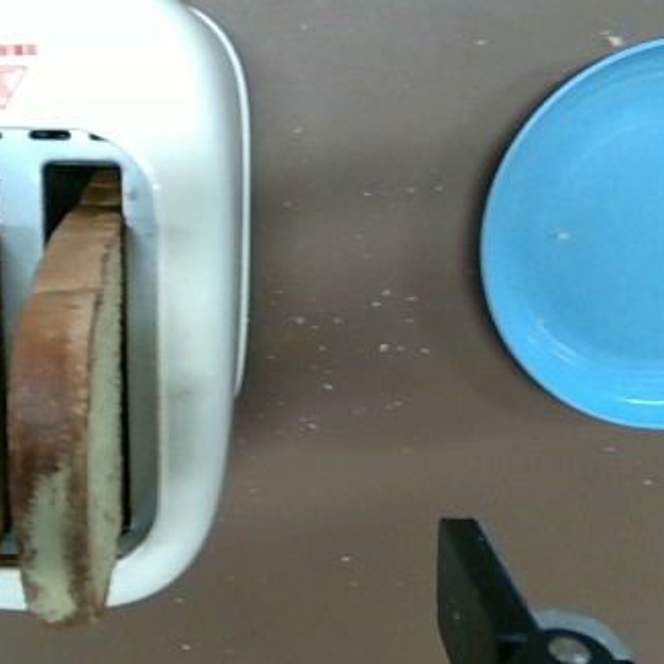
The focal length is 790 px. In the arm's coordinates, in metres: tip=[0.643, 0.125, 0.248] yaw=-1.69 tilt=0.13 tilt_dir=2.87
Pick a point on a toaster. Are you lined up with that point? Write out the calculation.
Toaster: pixel (190, 290)
Where the gripper would land: (233, 354)
Gap right in the image ≈ -0.013 m
Gap up in the image ≈ 0.026 m
Image right, in the arm's axes = (cos(yaw), sin(yaw)) = (cos(-1.69), sin(-1.69)) = (-0.119, -0.993)
Image up, in the arm's axes = (-sin(yaw), cos(yaw)) = (0.993, -0.119)
Move = gap right × image right + gap up × image up = -0.013 × (-0.119, -0.993) + 0.026 × (0.993, -0.119) = (0.027, 0.010) m
Goal = tip + move = (0.643, 0.125) + (0.027, 0.010) = (0.670, 0.135) m
Distance to move = √(0.027² + 0.010²) = 0.029 m
Lined up (within 0.02 m)? 0.029 ≥ 0.02, so no
